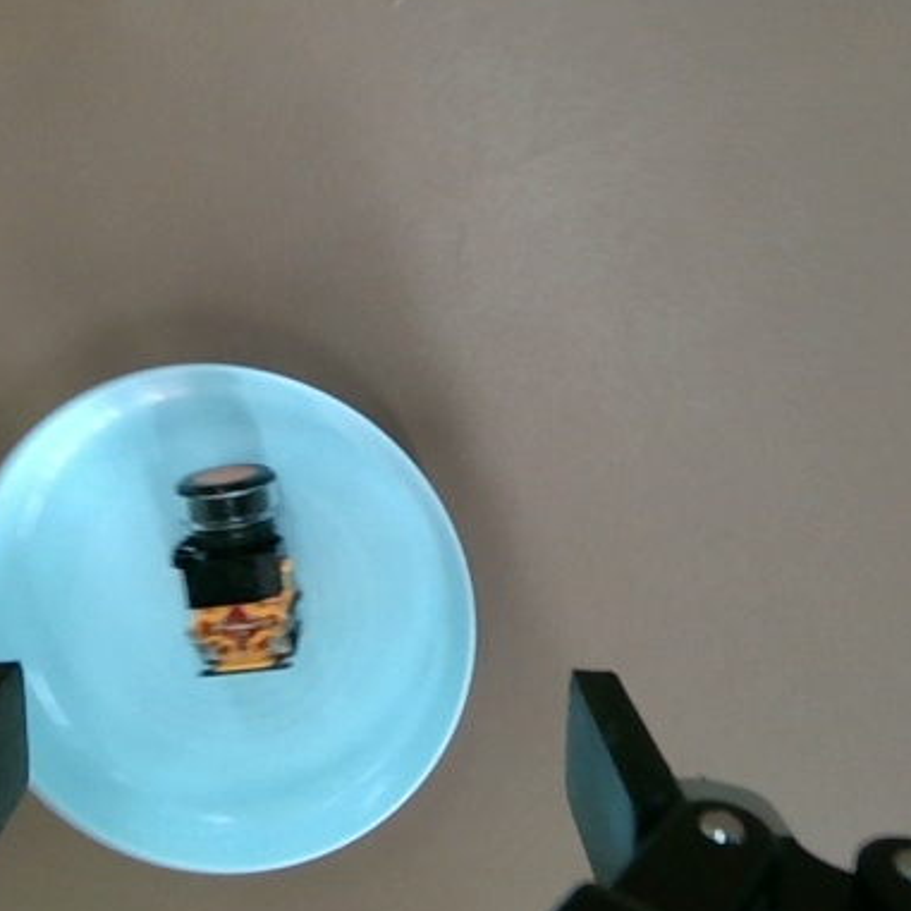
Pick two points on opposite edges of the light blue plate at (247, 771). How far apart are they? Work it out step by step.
Actual size ~ 18.4 cm
Edges: (100, 387), (343, 846)
Size in pixels = sqrt((343 - 100)**2 + (846 - 387)**2) = 519 px
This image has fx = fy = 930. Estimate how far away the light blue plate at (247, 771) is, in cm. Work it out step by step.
Distance = focal length * actual size / size in pixels = 930 * 18.4 / 519 = 33.0 cm
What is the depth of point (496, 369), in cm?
32.9
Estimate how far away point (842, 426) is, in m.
0.322
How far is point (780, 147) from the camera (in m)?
0.316
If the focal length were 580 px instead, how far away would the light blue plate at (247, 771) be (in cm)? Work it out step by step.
Distance = focal length * actual size / size in pixels = 580 * 18.4 / 519 = 20.6 cm
